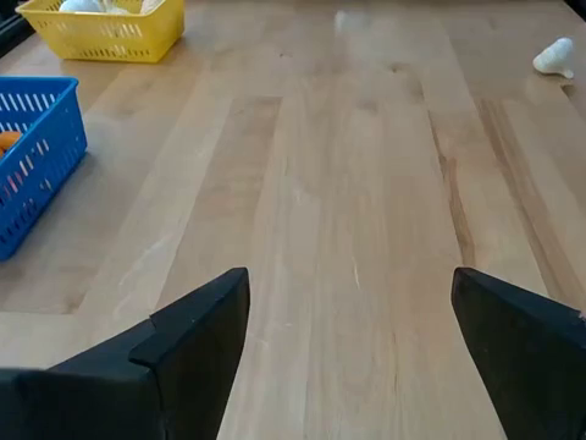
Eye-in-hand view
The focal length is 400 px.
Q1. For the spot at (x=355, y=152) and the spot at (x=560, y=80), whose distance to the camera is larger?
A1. spot at (x=560, y=80)

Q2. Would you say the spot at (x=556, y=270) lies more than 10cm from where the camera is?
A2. yes

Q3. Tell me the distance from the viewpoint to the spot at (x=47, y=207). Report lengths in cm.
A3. 30.4

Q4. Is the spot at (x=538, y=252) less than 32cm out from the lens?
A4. yes

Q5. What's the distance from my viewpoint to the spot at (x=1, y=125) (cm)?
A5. 34.7

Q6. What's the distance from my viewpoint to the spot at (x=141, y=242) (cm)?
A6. 27.4

